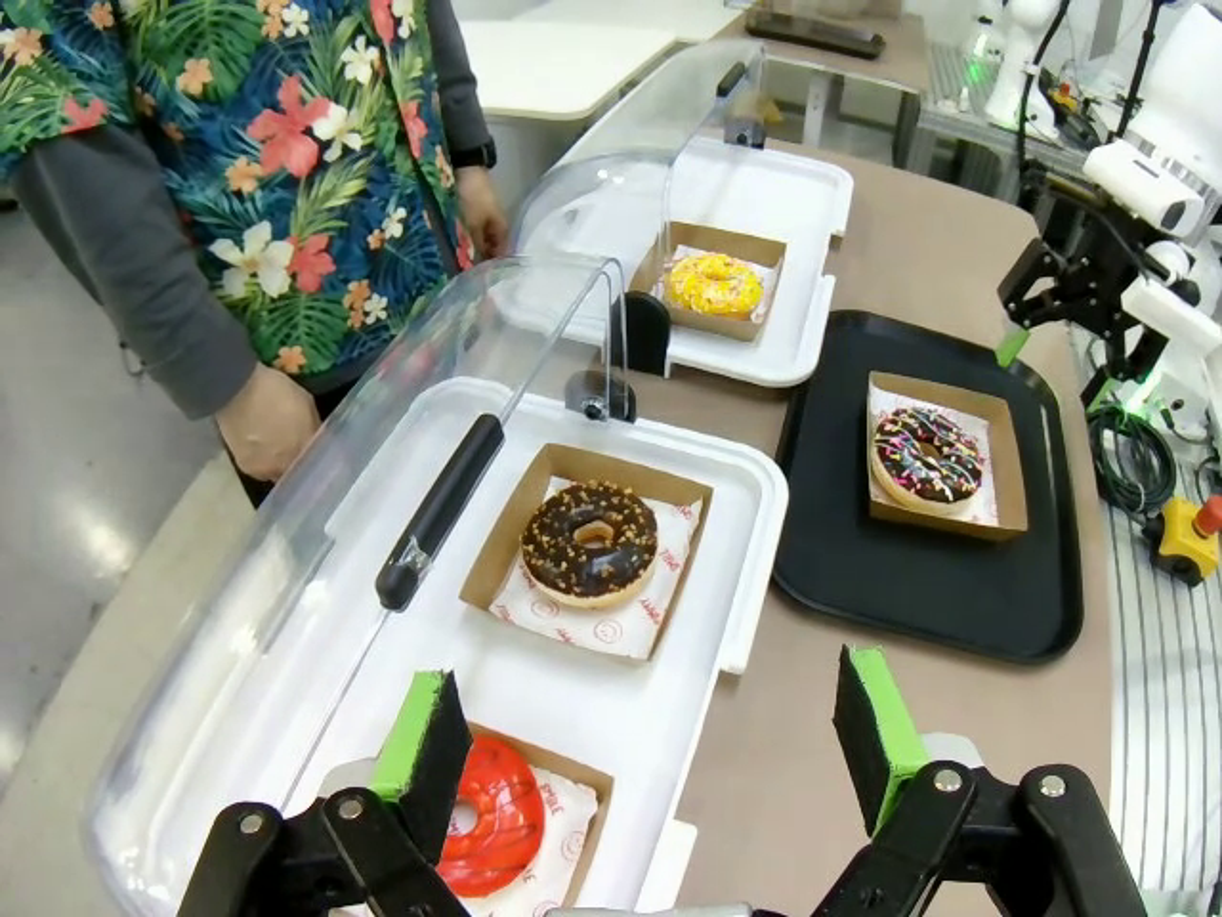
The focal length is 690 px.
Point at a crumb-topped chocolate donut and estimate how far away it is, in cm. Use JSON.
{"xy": [592, 539], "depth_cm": 46.8}
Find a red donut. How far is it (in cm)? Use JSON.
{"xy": [485, 858], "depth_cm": 33.0}
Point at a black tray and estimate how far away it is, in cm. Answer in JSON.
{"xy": [1003, 600], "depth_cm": 46.1}
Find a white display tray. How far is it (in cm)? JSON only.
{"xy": [787, 199], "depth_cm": 82.6}
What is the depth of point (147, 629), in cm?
129.7
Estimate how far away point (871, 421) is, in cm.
53.6
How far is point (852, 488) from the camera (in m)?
0.531
